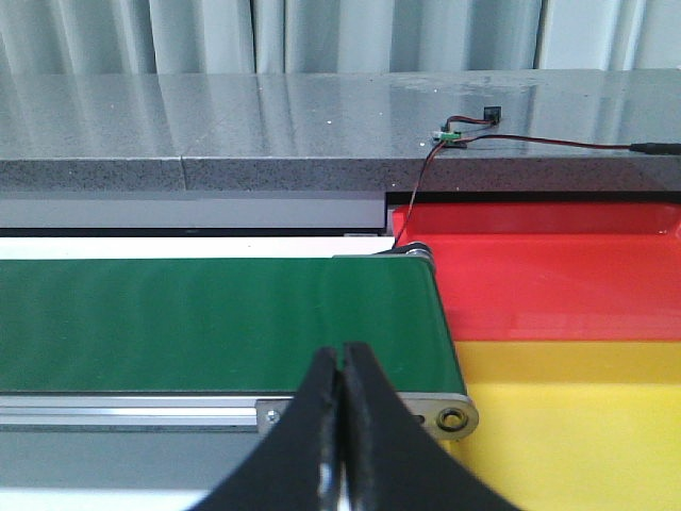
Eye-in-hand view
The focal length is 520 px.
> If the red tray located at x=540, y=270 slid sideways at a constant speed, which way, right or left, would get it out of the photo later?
left
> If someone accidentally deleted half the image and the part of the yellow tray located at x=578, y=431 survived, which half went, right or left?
left
